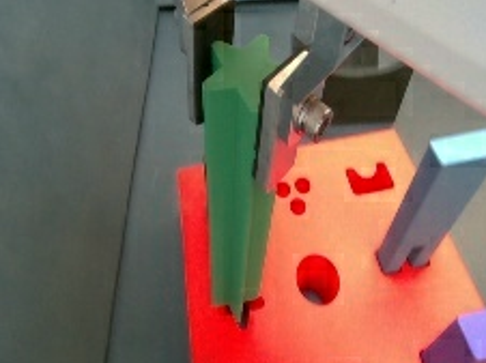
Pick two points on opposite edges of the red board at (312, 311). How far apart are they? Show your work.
Real size ≈ 22.7 cm
Endpoints: (190, 320), (480, 300)
Size in the image = √((480 - 190)² + (320 - 300)²) = 291 px
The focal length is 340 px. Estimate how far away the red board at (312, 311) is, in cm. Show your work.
Depth = focal length × real size / size in the image = 340 × 22.7 / 291 = 26.5 cm
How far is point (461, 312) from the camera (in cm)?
25.7
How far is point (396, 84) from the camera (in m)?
0.388
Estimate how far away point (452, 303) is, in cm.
26.1
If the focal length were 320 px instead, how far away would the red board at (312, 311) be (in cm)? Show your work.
Depth = focal length × real size / size in the image = 320 × 22.7 / 291 = 25.0 cm
